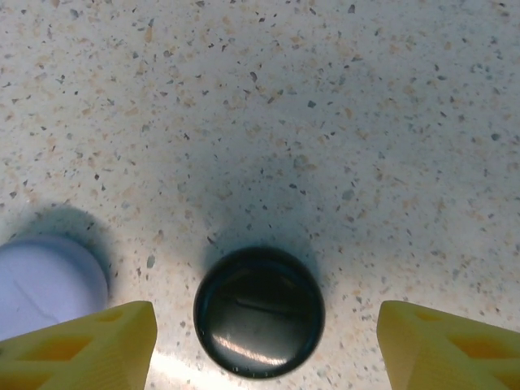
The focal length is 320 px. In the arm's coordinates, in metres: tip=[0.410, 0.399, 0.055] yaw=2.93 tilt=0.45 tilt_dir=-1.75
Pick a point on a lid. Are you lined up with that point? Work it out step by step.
Lid: pixel (258, 310)
Going straight down, the gripper lands at: (266, 296)
Offset right in the image: about -0.003 m
Offset up in the image: about -0.005 m
Image right, in the arm's axes = (cos(yaw), sin(yaw)) = (cos(2.93), sin(2.93)) = (-0.978, 0.210)
Image up, in the arm's axes = (-sin(yaw), cos(yaw)) = (-0.210, -0.978)
Move = offset right * image right + offset up * image up = -0.003 * (-0.978, 0.210) + (-0.005) * (-0.210, -0.978) = (0.004, 0.004) m
Target = tip + move = (0.410, 0.399) + (0.004, 0.004) = (0.414, 0.403) m
Distance to move = sqrt(0.004^2 + 0.004^2) = 0.006 m
Lined up (within 0.02 m)? 0.006 < 0.02, so yes
